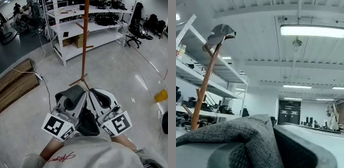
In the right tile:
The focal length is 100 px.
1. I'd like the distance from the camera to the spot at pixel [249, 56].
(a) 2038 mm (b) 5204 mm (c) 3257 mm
c
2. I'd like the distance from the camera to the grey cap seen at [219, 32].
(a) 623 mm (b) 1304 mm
a
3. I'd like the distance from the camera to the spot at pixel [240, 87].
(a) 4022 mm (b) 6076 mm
b
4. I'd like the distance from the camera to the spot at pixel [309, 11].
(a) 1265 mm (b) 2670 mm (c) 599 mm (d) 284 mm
a
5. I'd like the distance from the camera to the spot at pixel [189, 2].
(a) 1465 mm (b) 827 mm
a
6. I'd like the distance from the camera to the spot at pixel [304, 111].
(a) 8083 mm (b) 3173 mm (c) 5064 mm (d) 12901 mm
c
